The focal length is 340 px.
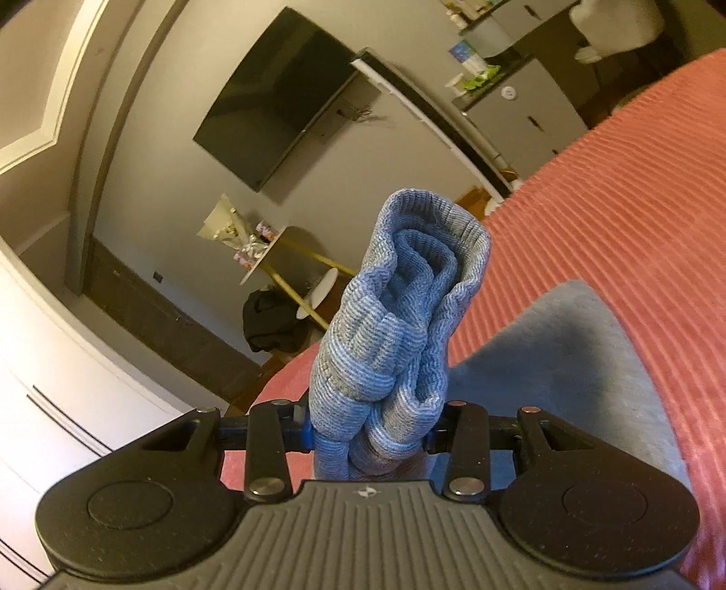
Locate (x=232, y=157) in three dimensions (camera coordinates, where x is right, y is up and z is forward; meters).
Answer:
(-0.911, 1.041, 2.017)

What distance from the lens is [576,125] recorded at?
1.19m

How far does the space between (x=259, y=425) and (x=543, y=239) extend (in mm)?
459

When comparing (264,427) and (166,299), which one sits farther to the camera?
(166,299)

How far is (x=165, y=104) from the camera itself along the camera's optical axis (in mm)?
1879

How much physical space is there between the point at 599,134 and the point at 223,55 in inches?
89.50

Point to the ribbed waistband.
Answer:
(403, 318)

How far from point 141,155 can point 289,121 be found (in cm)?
144.5

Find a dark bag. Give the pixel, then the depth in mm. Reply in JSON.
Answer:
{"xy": [267, 327], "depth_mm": 2417}

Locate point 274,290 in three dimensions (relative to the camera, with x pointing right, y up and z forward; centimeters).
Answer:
(-70.1, 15.9, 252.4)

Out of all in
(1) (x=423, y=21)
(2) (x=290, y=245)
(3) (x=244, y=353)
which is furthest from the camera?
(3) (x=244, y=353)

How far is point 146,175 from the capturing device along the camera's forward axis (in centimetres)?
227.1

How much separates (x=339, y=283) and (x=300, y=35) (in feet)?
5.69

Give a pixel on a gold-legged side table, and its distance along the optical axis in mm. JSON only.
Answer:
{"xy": [286, 287], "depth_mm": 2199}

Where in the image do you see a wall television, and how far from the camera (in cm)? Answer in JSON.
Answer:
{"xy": [281, 100], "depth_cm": 174.1}

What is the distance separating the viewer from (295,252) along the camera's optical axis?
247.3 cm

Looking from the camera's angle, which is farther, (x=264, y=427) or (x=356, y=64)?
(x=356, y=64)

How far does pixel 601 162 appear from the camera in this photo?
0.40 m

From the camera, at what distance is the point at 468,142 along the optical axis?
1.57 metres

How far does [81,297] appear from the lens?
3200mm

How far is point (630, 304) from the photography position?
10.30 inches
